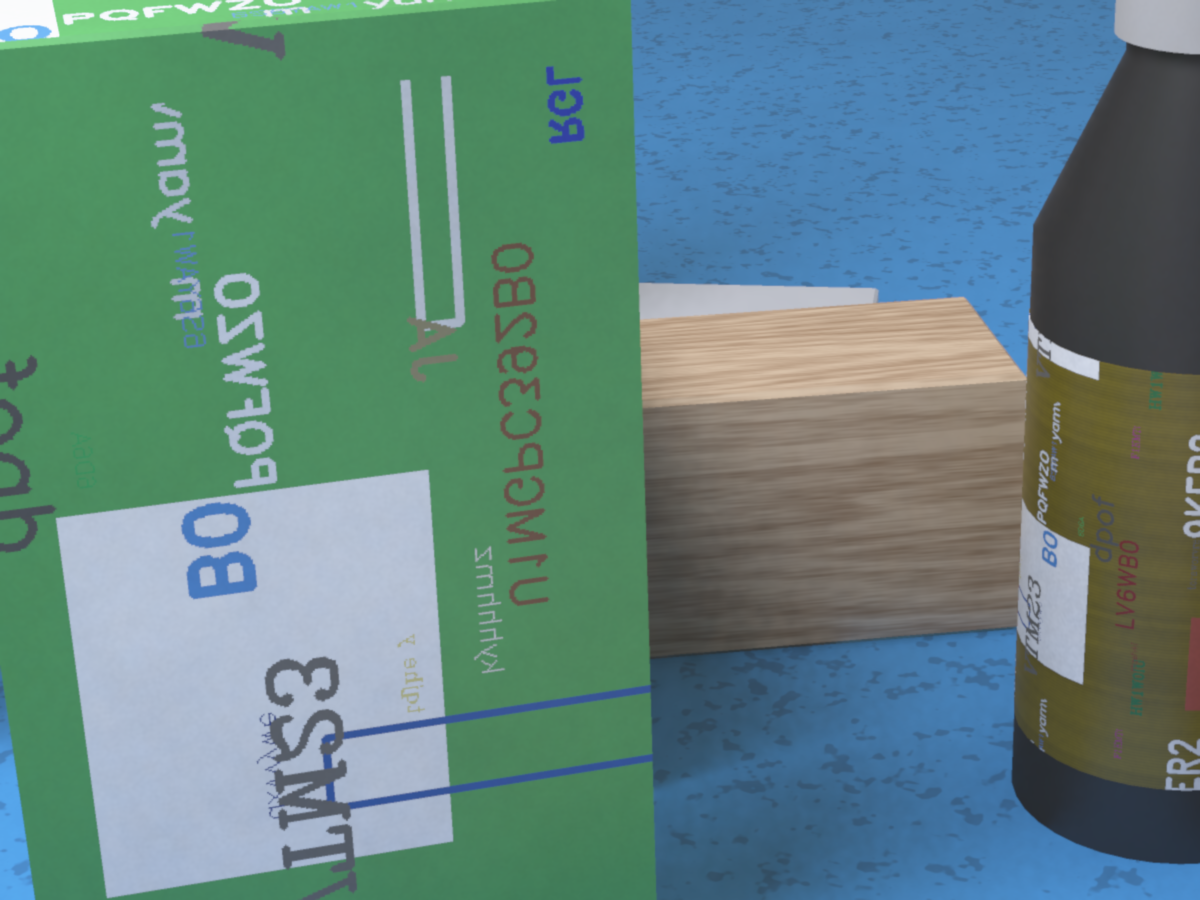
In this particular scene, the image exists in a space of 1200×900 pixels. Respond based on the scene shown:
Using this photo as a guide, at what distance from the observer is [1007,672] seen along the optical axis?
1.594ft

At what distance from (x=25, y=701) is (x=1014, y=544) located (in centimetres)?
23.2

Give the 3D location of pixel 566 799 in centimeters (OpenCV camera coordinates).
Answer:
(-0.5, 5.2, 35.8)

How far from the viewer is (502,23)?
311 mm

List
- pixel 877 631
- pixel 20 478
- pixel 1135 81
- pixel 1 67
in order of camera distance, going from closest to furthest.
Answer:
pixel 1 67, pixel 20 478, pixel 1135 81, pixel 877 631

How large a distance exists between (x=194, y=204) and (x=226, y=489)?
4.0 centimetres

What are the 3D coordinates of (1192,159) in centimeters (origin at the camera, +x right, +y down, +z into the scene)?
(9.3, -4.6, 37.9)

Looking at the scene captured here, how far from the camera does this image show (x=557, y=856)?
361 millimetres

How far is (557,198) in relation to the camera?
0.322m

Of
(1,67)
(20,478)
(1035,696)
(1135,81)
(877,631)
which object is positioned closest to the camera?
(1,67)

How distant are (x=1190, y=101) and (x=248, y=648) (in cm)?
17.0

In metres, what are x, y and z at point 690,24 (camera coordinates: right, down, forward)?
(0.038, -0.180, 1.017)

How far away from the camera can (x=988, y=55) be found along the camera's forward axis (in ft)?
3.119

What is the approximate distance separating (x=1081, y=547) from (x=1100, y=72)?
55.1cm

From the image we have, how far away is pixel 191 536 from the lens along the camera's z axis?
32.7 cm

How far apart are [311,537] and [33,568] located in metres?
0.038

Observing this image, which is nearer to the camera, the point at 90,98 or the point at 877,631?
the point at 90,98

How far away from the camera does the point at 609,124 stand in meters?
0.320

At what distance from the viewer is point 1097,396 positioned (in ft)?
1.292

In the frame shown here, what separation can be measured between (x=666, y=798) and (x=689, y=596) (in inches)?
2.23

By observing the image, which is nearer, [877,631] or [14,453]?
[14,453]

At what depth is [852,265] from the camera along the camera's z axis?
0.722 metres

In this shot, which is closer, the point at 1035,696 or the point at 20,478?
the point at 20,478
